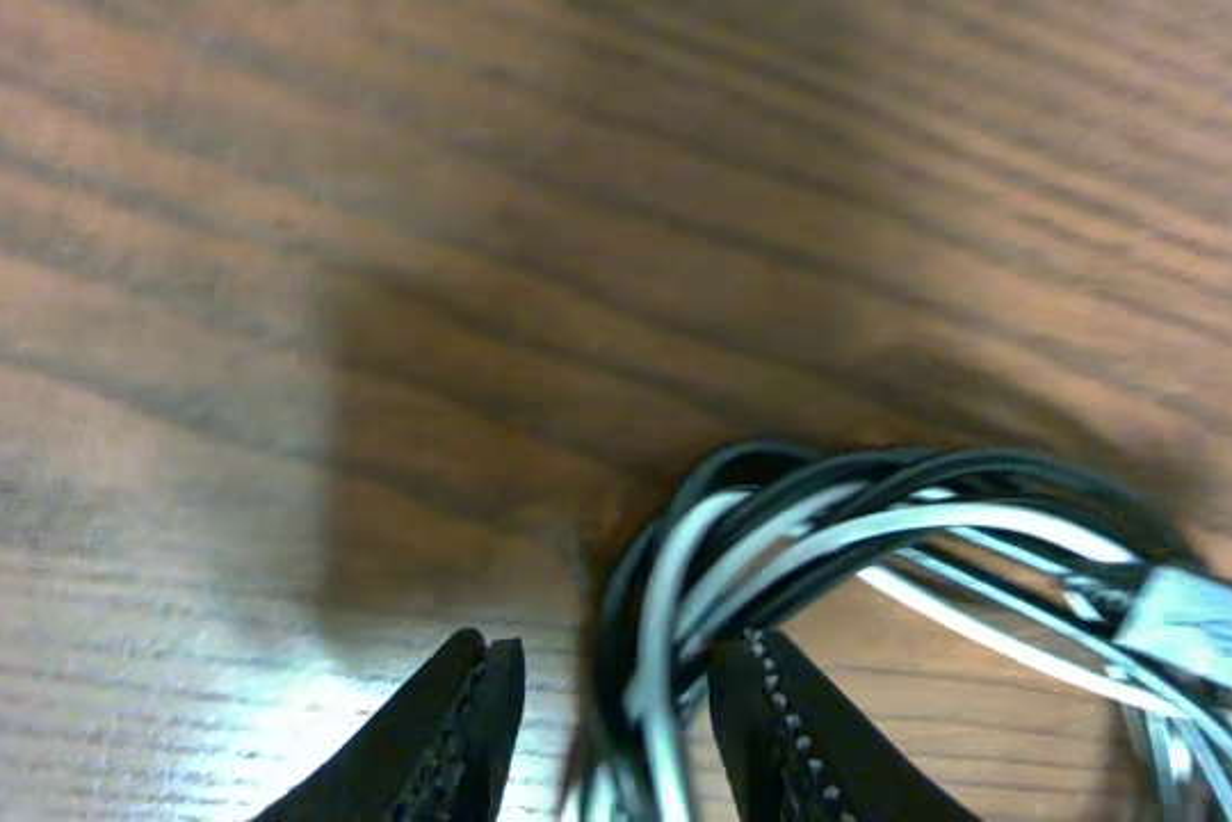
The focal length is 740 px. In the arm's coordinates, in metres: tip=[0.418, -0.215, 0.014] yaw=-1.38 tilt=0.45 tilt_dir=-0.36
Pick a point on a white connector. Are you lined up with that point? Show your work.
White connector: pixel (1221, 633)
Going straight down, the gripper lands at: (587, 627)
Error right in the image ≈ 0.093 m
Error up in the image ≈ -0.001 m
Image right, in the arm's axes = (cos(yaw), sin(yaw)) = (cos(-1.38), sin(-1.38)) = (0.190, -0.982)
Image up, in the arm's axes = (-sin(yaw), cos(yaw)) = (0.982, 0.190)
Move = error right × image right + error up × image up = 0.093 × (0.190, -0.982) + (-0.001) × (0.982, 0.190) = (0.017, -0.092) m
New position = tip + move = (0.418, -0.215) + (0.017, -0.092) = (0.435, -0.307) m
Distance to move = √(0.017² + (-0.092)²) = 0.094 m
Lined up (within 0.02 m)? 0.094 ≥ 0.02, so no
